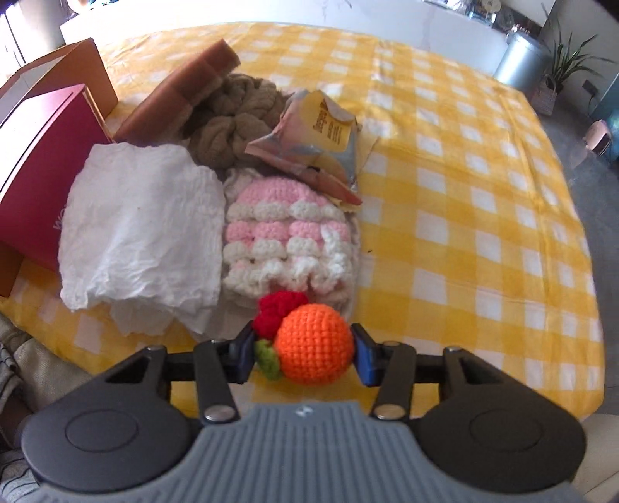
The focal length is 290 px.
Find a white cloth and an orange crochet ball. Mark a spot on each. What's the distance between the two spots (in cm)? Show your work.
White cloth: pixel (142, 221), depth ≈ 14.6 cm
Orange crochet ball: pixel (314, 346), depth ≈ 11.0 cm
Difference in the image plane ≈ 11.2 cm
Depth difference = 14.6 − 11.0 = 3.6 cm
Total distance = √(difference in the image plane² + depth difference²) = √(11.2² + 3.6²) = 11.8 cm
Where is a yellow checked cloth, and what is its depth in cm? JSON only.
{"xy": [476, 255], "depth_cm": 23.3}
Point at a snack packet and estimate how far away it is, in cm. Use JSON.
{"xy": [317, 142], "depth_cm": 20.3}
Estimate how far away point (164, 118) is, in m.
0.182
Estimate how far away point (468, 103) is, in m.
0.333
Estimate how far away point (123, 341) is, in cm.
18.7
